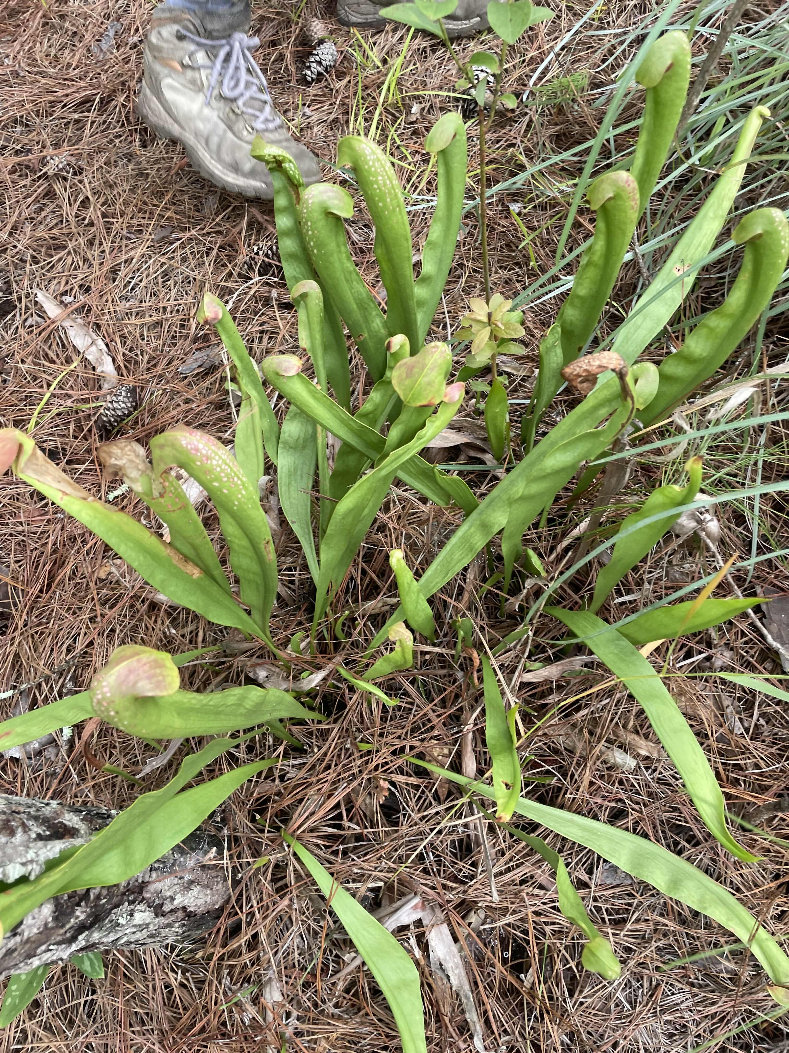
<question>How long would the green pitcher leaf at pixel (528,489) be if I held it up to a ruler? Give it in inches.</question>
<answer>12.3 inches.</answer>
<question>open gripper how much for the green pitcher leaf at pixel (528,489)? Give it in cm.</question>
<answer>4.0 centimeters.</answer>
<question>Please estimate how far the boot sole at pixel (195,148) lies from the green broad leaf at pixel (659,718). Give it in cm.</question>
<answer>85.8 centimeters.</answer>
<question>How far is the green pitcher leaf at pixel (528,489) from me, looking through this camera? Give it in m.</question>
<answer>0.613 meters.</answer>
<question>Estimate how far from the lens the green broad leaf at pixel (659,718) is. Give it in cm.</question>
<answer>58.4 centimeters.</answer>
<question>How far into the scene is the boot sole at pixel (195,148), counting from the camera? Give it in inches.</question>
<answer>38.3 inches.</answer>
